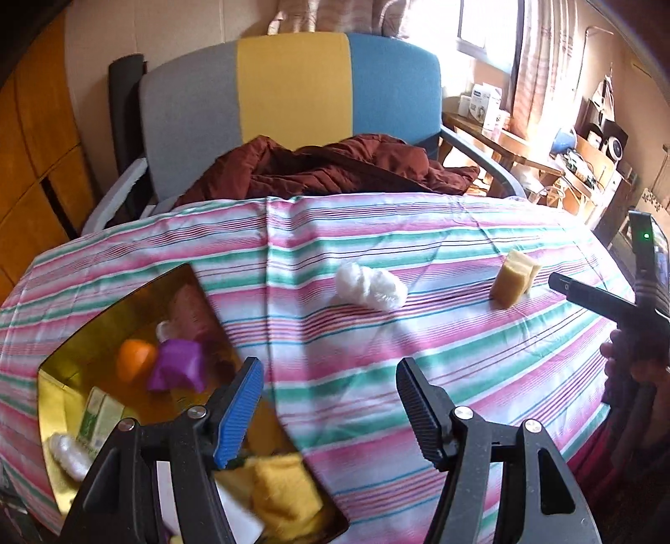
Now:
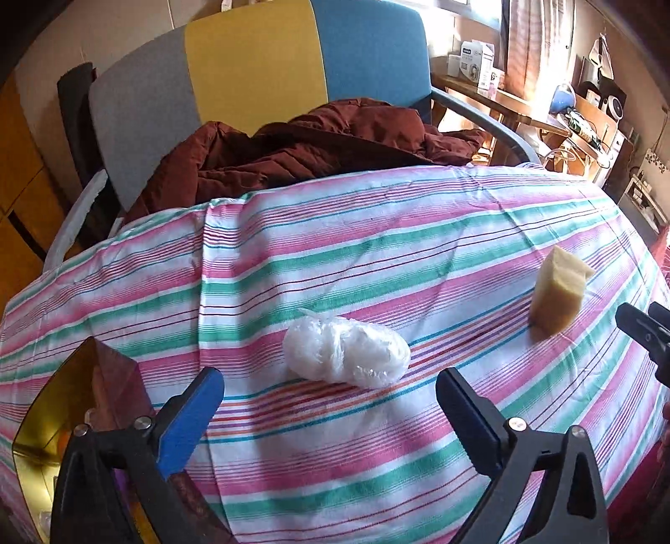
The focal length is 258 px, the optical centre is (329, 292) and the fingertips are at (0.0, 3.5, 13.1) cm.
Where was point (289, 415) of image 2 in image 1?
[330, 325]
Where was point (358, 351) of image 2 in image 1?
[377, 282]
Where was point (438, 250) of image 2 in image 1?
[428, 246]
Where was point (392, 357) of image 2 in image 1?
[397, 290]
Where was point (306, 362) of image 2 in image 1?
[348, 286]
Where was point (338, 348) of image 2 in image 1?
[366, 280]
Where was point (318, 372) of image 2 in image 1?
[353, 292]
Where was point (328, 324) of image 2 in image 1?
[360, 268]
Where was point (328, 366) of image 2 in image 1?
[359, 290]
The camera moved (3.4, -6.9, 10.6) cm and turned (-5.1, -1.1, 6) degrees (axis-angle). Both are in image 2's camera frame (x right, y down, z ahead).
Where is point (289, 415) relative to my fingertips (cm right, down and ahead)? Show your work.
Same point in image 1: (330, 325)
Lens distortion: too large to triangulate
Estimated depth ≈ 15.2 cm
Right of the camera ≈ -2.6 cm
Down from the camera ≈ 7.9 cm
From the fingertips = (right, down, depth) - fingertips = (-2.6, 7.9, 15.2) - (0.0, 3.5, 13.1) = (-2.6, 4.4, 2.1) cm
Would the fingertips close on that exact spot? no
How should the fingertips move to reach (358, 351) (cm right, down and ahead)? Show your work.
Same point in image 1: (377, 282)
Lens distortion: small
With the camera's turn undone = (377, 282) rotated by (5.1, 1.1, -6) degrees = (380, 254)
Parallax in y = 254 - 351 = -97 px
Pixels from centre = 254 - 292 = -38 px
Depth = (focal length * move down - pixels from centre * move ahead) / parallax = (258 * (-6.9) - (-38) * 10.6) / (-97) = (-1780.2 - (-402.8)) / (-97) = -1377.4 / (-97) = 14.2 cm
Right of the camera = (x - centre x) * depth / focal length = (358 - 329) * 14.2 / 258 = 1.6 cm
Down from the camera = (y - centre y) * depth / focal length = (351 - 292) * 14.2 / 258 = 3.2 cm
From the fingertips = (right, down, depth) - fingertips = (1.6, 3.2, 14.2) - (0.0, 3.5, 13.1) = (1.6, -0.3, 1.1) cm
Would the fingertips close on that exact spot? maybe
